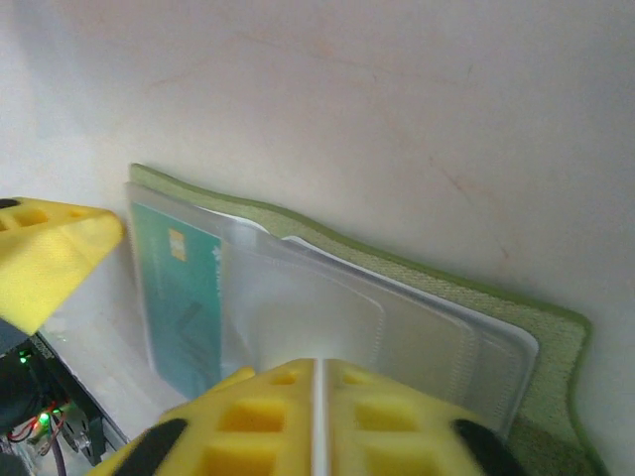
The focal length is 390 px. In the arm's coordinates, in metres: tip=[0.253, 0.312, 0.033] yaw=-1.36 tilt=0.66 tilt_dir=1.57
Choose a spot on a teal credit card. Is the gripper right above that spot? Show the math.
Teal credit card: pixel (177, 253)
Spot straight below the gripper: (356, 346)
Offset right in the image ≈ -0.078 m
Offset up in the image ≈ 0.009 m
Image right, in the arm's axes = (cos(yaw), sin(yaw)) = (cos(-1.36), sin(-1.36)) = (0.209, -0.978)
Image up, in the arm's axes = (-sin(yaw), cos(yaw)) = (0.978, 0.209)
Move = offset right × image right + offset up × image up = -0.078 × (0.209, -0.978) + 0.009 × (0.978, 0.209) = (-0.008, 0.078) m
Target = tip + move = (0.253, 0.312) + (-0.008, 0.078) = (0.245, 0.390) m
Distance to move = √((-0.008)² + 0.078²) = 0.078 m
Lined up (within 0.02 m)? 0.078 ≥ 0.02, so no
